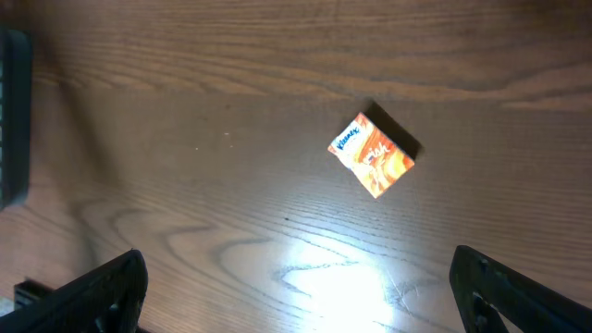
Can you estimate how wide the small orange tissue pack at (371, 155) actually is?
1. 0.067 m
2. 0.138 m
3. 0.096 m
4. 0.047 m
4
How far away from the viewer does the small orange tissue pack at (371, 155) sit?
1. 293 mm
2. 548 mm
1
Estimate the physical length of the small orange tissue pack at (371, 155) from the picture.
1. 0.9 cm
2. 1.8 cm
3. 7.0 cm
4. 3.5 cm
3
